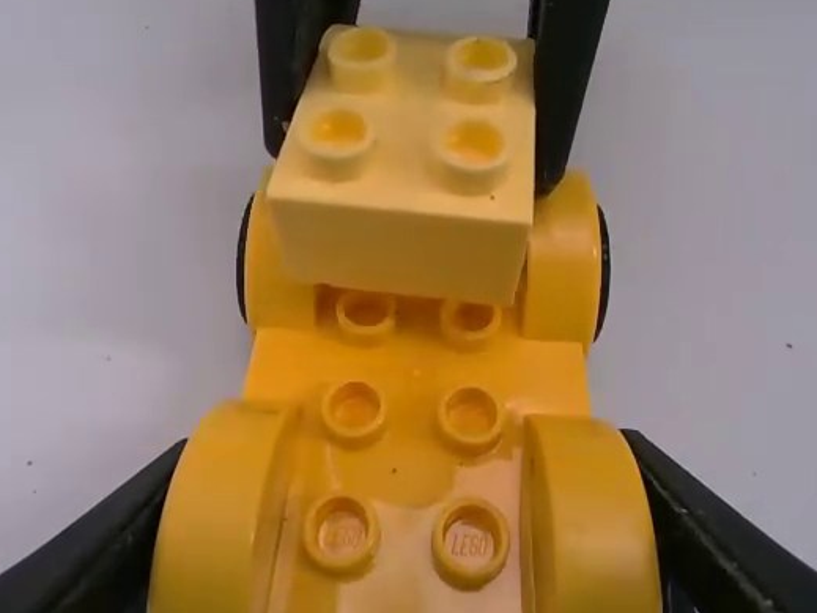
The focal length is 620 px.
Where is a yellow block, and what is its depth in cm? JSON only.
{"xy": [400, 189], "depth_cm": 7.6}
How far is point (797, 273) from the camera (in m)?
0.128
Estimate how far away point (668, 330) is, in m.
0.120
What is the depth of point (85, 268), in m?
0.127
